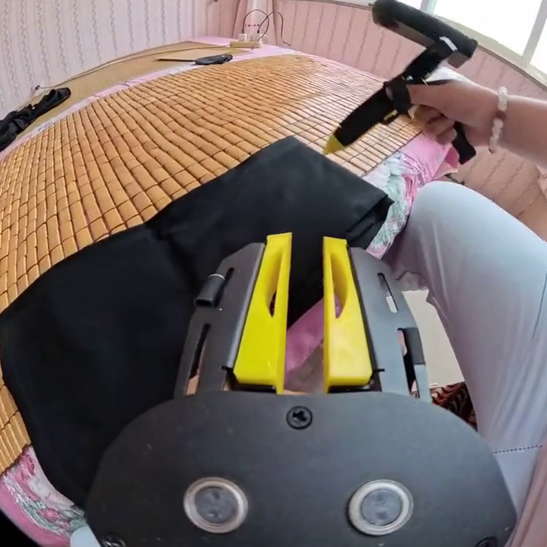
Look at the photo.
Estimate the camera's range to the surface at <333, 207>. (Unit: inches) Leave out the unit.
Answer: 10.9
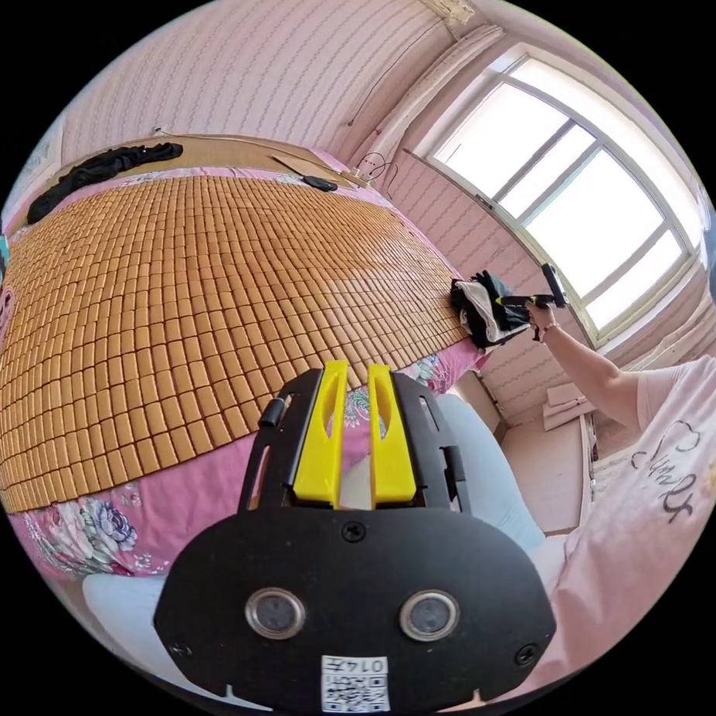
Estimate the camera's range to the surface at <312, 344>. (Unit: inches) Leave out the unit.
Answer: 13.6
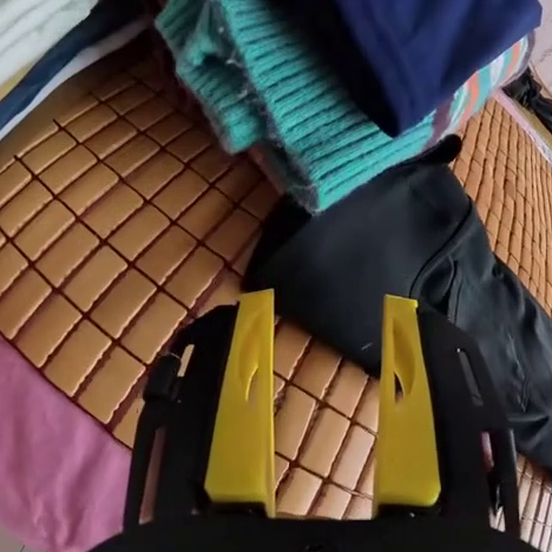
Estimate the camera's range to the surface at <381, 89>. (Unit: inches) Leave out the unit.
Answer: 6.7
